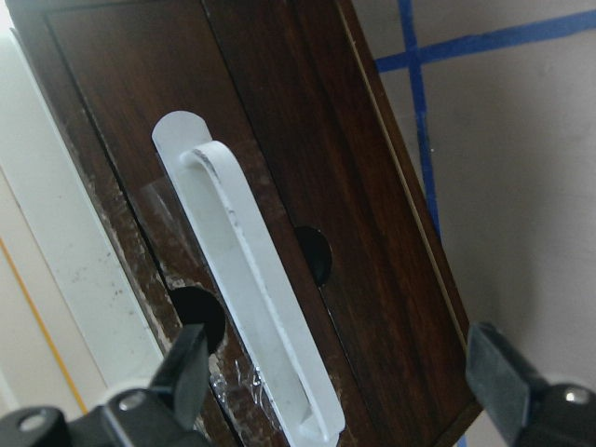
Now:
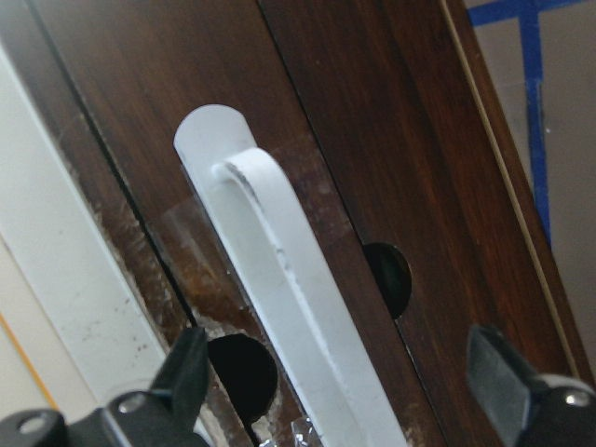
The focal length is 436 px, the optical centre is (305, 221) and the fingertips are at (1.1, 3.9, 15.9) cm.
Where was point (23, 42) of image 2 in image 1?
[43, 54]
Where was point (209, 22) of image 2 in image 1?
[181, 52]
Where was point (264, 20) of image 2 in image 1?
[221, 55]
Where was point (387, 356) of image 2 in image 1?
[313, 315]
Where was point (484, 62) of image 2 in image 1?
[387, 99]
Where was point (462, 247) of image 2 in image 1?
[371, 235]
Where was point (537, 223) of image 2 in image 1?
[430, 223]
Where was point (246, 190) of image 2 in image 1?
[207, 167]
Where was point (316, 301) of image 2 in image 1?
[261, 257]
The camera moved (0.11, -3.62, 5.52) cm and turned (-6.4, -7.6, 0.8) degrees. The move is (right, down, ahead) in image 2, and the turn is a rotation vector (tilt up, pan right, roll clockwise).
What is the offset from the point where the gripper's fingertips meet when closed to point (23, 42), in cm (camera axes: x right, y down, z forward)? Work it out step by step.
Match in image 1: (43, 54)
Lens distortion: small
With the camera's turn undone = (43, 54) rotated by (6.4, 7.6, -0.8) degrees = (104, 13)
Disparity in x = 104 - 23 = 81 px
Pixels from centre = 104 - 305 = -201 px
Depth = (focal length * move right - pixels from centre * move ahead) / disparity = (436 * 0.11 - (-201) * 5.52) / 81 = (47.96 - (-1109.52)) / 81 = 1157.48 / 81 = 14.3 cm
Right of the camera = (x - centre x) * depth / focal length = (23 - 305) * 14.3 / 436 = -9.2 cm
Down from the camera = (y - centre y) * depth / focal length = (42 - 221) * 14.3 / 436 = -5.9 cm
Offset = (right, down, depth) - fingertips = (-9.2, -5.9, 14.3) - (1.1, 3.9, 15.9) = (-10.3, -9.8, -1.6) cm
Would closing now pinch that exact spot? no
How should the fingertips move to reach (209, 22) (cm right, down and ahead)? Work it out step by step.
Match in image 1: (181, 52)
Lens distortion: small
With the camera's turn undone = (181, 52) rotated by (6.4, 7.6, -0.8) degrees = (234, 1)
Disparity in x = 234 - 209 = 25 px
Pixels from centre = 234 - 305 = -71 px
Depth = (focal length * move right - pixels from centre * move ahead) / disparity = (436 * 0.11 - (-71) * 5.52) / 25 = (47.96 - (-391.92)) / 25 = 439.88 / 25 = 17.6 cm
Right of the camera = (x - centre x) * depth / focal length = (209 - 305) * 17.6 / 436 = -3.9 cm
Down from the camera = (y - centre y) * depth / focal length = (22 - 221) * 17.6 / 436 = -8.0 cm
Offset = (right, down, depth) - fingertips = (-3.9, -8.0, 17.6) - (1.1, 3.9, 15.9) = (-5.0, -11.9, 1.7) cm
Would closing now pinch that exact spot? no
